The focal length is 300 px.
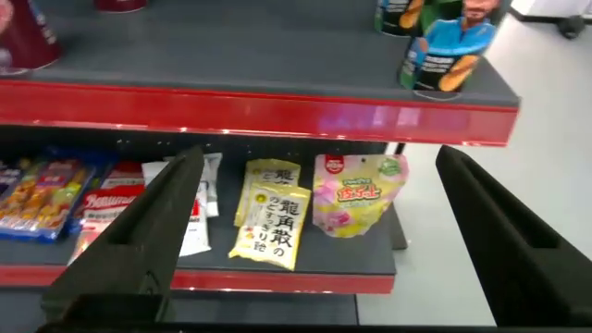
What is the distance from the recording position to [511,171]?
163.1 centimetres

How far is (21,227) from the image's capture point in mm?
602

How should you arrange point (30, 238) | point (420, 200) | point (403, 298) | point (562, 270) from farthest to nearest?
point (420, 200)
point (403, 298)
point (30, 238)
point (562, 270)

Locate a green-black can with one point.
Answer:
(448,42)

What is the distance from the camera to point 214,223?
0.659 m

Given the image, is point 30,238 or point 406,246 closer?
point 30,238

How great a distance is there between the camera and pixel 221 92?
274 millimetres

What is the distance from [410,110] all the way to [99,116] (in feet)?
0.947

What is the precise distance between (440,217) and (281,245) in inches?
39.34

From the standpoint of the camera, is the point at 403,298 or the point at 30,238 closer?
the point at 30,238

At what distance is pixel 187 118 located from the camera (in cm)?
28.3

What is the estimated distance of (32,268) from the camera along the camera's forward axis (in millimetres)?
585

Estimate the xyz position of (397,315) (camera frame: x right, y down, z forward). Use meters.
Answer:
(0.356, 0.531, 1.088)

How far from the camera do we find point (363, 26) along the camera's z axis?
394 mm

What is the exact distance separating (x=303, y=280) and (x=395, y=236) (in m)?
0.723

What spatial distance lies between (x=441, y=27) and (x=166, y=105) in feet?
0.795

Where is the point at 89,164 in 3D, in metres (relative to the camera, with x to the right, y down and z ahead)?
(-0.491, -0.007, 0.718)

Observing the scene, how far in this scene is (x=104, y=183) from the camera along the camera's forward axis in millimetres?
691
